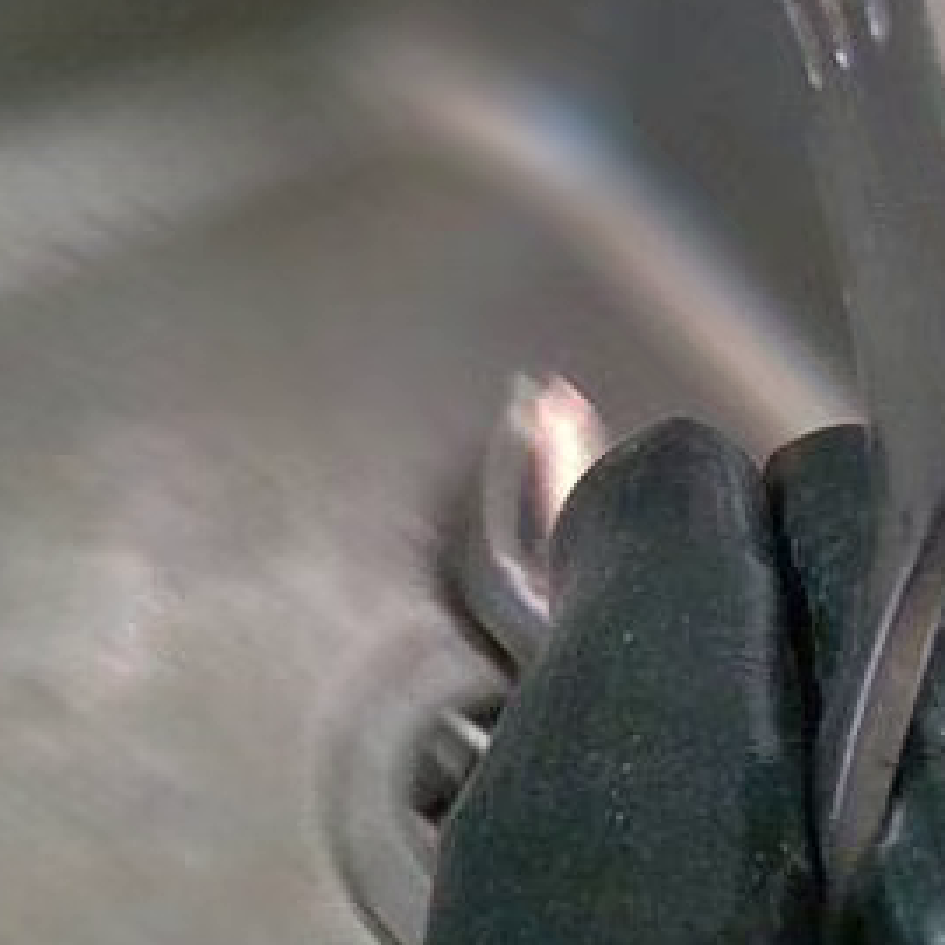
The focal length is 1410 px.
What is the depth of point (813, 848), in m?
0.061
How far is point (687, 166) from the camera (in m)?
0.375
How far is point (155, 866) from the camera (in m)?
0.261
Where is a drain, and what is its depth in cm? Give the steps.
Location: (418, 722)
Edge pixels: (357, 907), (452, 633)
Size in pixels = sqrt((452 - 357)^2 + (907 - 633)^2) = 290 px
Physical size ≈ 6.2 cm
Depth = focal length * physical size / size in pixels = 1410 * 6.2 / 290 = 30.1 cm
